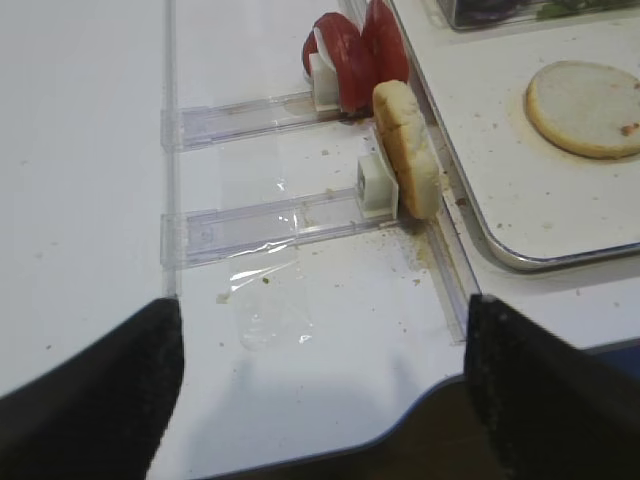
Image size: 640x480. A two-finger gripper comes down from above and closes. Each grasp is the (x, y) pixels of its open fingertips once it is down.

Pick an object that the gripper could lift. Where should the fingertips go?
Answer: [[363, 152], [440, 134]]

